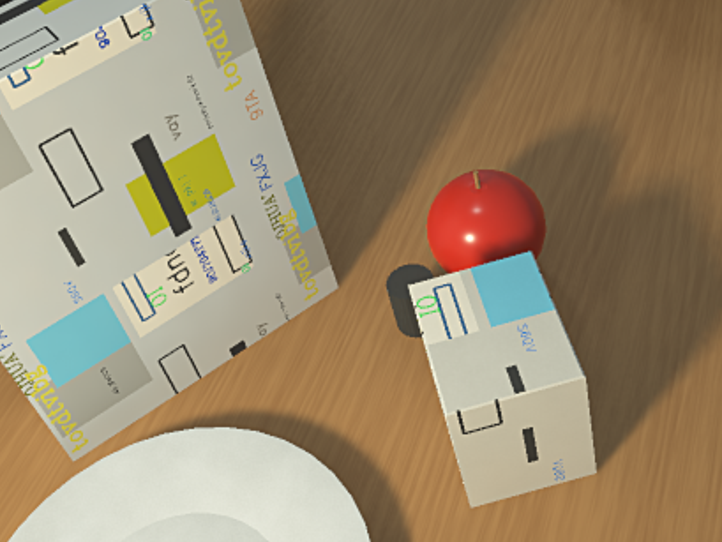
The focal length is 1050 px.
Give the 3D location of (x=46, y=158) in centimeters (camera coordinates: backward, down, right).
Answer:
(-43.7, -4.7, -13.1)

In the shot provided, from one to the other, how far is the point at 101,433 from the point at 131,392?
2.6 cm

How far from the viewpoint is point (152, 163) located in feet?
1.536

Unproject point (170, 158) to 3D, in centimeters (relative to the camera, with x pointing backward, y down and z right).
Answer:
(-47.2, -5.1, -8.6)

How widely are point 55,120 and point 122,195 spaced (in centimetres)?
5.0

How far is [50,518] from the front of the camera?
497mm

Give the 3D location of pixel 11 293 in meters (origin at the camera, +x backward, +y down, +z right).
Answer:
(-0.462, 0.010, -0.153)

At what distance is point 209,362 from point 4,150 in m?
0.173

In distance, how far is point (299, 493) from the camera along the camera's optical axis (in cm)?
47.8

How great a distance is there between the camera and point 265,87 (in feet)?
1.579

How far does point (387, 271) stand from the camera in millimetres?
581

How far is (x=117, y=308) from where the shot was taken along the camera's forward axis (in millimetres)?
500

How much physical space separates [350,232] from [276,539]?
0.656 ft

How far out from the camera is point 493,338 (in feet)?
1.443

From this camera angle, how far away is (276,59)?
29.65 inches

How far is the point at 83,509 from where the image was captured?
1.636 feet
